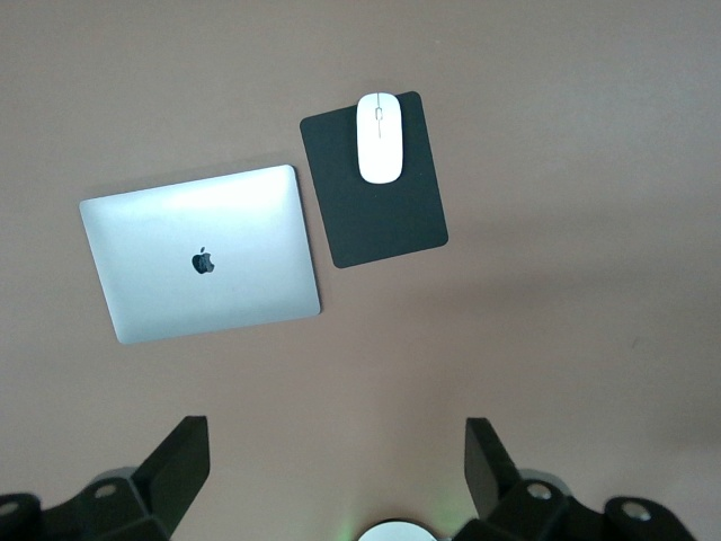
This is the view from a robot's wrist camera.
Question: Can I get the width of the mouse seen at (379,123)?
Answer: 58 mm

